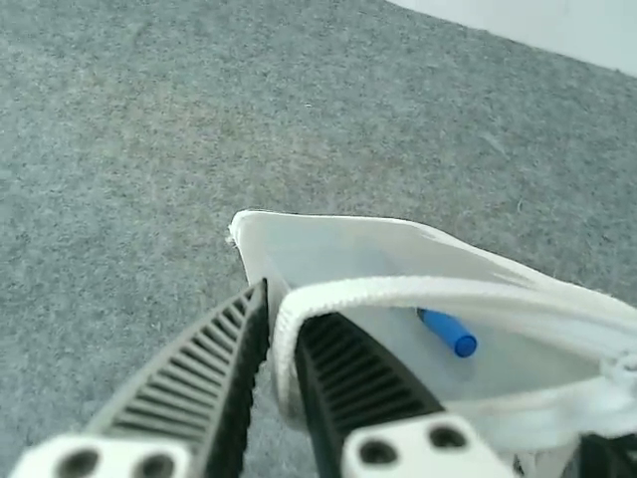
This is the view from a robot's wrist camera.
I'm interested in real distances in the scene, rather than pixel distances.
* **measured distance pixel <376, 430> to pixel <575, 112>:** 35.6 cm
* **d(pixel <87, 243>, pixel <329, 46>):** 23.8 cm
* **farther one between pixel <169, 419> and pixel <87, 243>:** pixel <87, 243>
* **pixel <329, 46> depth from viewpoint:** 36.7 cm
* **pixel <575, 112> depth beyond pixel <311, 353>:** 24.3 cm
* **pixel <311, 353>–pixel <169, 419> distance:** 3.5 cm
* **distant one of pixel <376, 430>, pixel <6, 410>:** pixel <6, 410>
